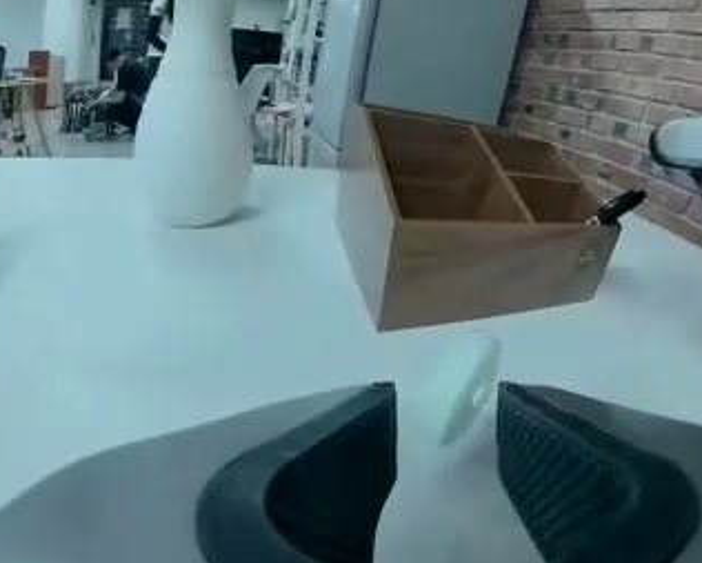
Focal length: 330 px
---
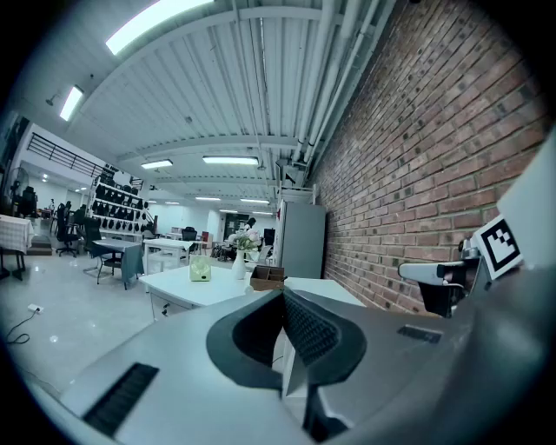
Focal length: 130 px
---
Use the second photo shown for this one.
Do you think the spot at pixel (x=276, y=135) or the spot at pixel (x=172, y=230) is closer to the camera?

spot at pixel (x=276, y=135)

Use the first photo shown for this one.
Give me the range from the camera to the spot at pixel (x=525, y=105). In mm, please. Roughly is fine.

900

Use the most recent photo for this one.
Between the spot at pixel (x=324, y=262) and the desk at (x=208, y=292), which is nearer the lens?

desk at (x=208, y=292)

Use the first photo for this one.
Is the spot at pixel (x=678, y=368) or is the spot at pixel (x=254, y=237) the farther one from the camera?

spot at pixel (x=254, y=237)

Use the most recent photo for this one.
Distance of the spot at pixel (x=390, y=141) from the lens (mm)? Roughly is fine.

571

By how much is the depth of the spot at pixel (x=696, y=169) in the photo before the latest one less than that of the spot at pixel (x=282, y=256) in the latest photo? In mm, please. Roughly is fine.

1372

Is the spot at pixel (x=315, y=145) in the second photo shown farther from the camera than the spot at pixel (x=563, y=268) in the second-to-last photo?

yes

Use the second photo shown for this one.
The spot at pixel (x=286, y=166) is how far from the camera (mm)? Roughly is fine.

2673

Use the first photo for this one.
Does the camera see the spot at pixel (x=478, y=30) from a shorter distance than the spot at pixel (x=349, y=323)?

no

